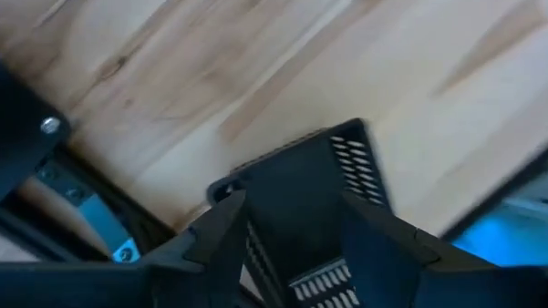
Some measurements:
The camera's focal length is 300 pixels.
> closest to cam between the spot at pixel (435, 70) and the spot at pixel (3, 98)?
The spot at pixel (3, 98)
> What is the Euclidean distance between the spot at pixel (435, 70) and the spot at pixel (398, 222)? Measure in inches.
8.5 inches
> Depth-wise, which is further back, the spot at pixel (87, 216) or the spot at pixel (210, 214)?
The spot at pixel (87, 216)
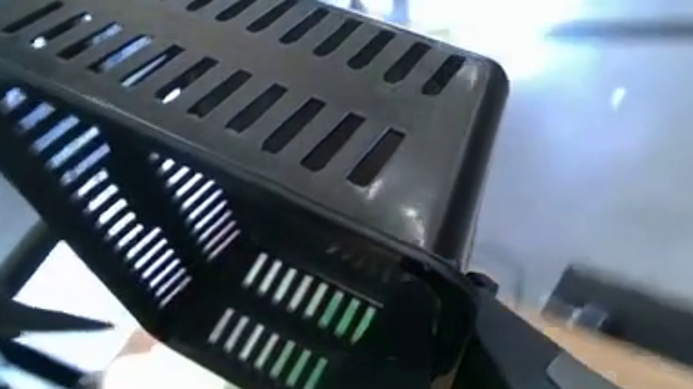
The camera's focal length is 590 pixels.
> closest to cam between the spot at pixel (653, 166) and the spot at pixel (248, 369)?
The spot at pixel (248, 369)
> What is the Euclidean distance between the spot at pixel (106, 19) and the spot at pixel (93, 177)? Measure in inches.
2.3 inches
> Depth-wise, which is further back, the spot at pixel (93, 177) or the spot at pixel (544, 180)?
The spot at pixel (544, 180)
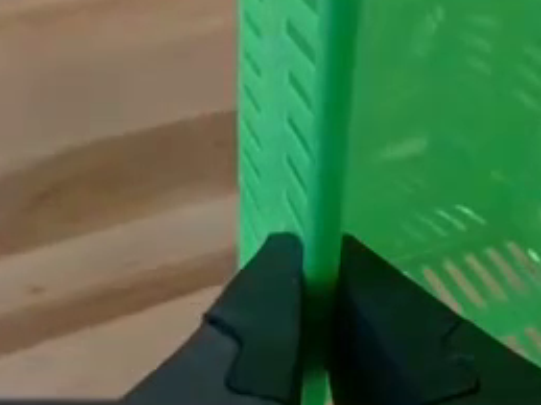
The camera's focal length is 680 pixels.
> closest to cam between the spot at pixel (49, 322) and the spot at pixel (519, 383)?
The spot at pixel (519, 383)
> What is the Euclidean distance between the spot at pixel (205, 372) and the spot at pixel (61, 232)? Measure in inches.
11.2 inches
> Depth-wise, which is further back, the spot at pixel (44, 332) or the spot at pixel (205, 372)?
The spot at pixel (44, 332)
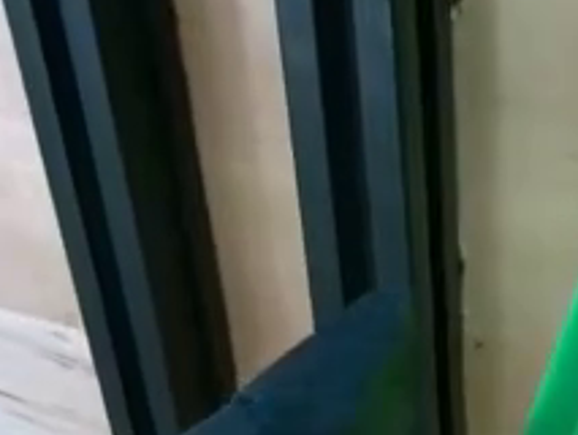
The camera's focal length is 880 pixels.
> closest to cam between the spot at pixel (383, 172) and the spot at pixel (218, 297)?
The spot at pixel (383, 172)
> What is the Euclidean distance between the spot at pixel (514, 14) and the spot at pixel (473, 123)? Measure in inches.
0.8 inches
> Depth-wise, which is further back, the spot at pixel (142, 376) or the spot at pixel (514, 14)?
The spot at pixel (142, 376)
